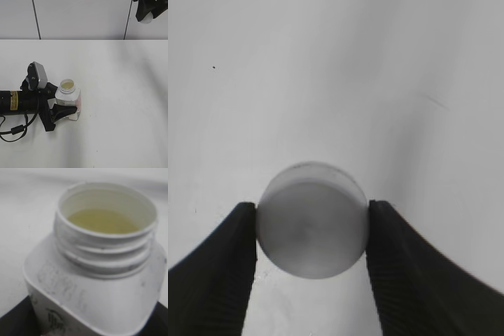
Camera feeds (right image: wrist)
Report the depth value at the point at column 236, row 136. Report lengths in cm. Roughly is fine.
34
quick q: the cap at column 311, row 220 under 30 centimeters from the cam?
yes
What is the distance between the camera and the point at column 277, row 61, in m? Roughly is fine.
0.34
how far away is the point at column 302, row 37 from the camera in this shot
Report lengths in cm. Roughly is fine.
34
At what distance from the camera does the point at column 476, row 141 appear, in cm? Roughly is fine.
36
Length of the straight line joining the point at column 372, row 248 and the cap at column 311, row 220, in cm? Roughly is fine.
2
